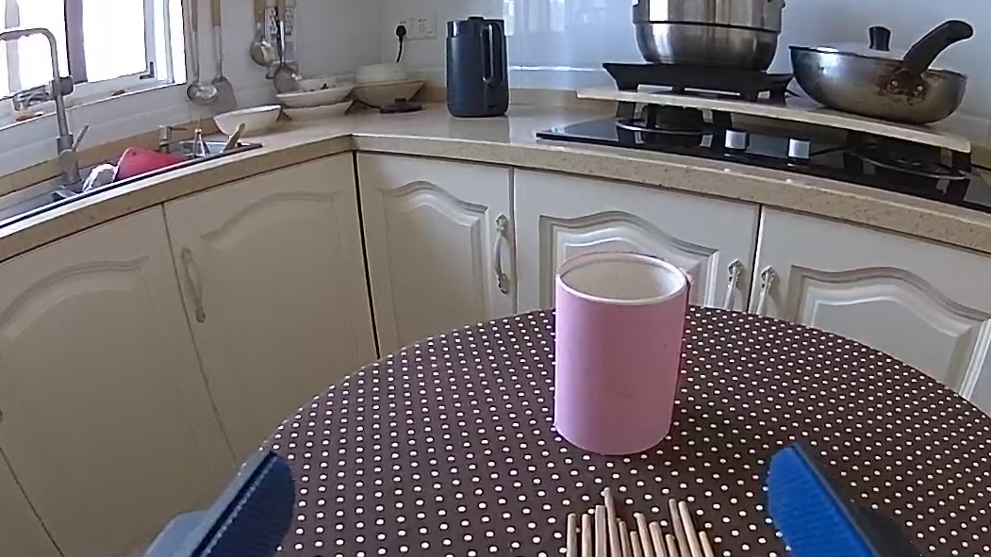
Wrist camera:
Moving straight at a fixed speed, which of the dark kettle or the wok would take the camera fewer seconds to touch?
Answer: the wok
Approaching the dark kettle to sweep it over to the wok: come at it from the left or right, in camera terms?
Answer: left
If a function returns true when its first argument is farther from the camera, does `check(the wok, the dark kettle)` return true?
Answer: no
If the image were rotated 90 degrees counterclockwise, would the dark kettle be above or below the wok?
Answer: below
